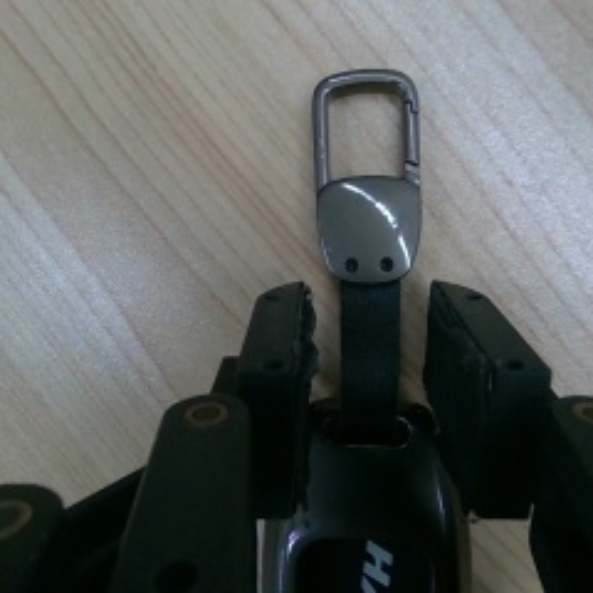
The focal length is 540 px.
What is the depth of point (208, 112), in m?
0.115
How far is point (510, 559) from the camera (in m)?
0.117
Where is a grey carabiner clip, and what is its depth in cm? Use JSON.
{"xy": [369, 206], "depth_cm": 8.7}
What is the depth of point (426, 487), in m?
0.085
